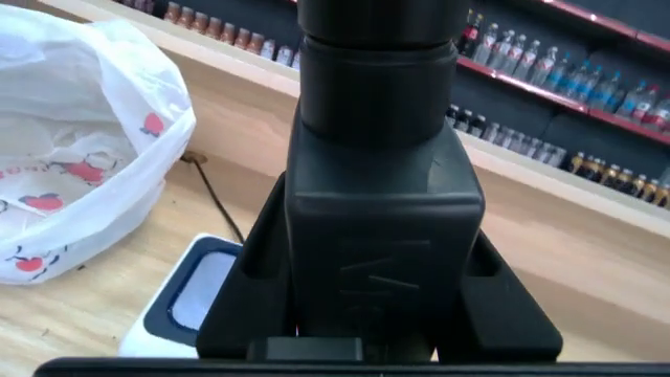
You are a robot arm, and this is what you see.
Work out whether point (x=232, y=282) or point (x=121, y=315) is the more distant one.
point (x=121, y=315)

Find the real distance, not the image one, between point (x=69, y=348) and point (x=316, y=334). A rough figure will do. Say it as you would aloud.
twenty-four centimetres

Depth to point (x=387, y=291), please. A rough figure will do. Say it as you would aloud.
seven centimetres

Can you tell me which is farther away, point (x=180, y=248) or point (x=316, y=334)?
point (x=180, y=248)

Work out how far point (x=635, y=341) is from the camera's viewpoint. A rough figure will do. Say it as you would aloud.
forty-eight centimetres

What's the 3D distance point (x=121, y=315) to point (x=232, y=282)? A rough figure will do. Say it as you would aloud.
twenty-four centimetres

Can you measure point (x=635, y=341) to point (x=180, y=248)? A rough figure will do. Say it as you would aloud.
sixty-one centimetres

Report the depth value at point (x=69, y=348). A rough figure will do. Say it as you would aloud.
twenty-three centimetres

